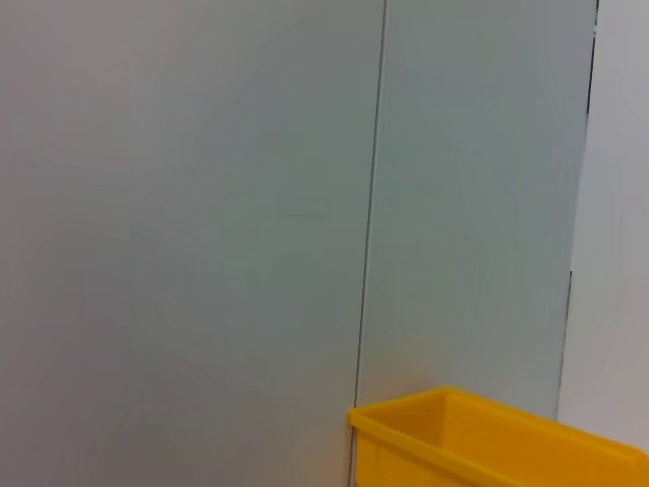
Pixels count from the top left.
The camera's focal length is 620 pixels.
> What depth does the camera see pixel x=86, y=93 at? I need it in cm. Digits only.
33.0
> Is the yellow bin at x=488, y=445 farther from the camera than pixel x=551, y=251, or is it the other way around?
pixel x=551, y=251
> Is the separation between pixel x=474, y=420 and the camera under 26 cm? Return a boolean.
false
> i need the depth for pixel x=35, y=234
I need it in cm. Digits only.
32.1
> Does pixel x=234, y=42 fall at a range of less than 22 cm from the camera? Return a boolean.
false
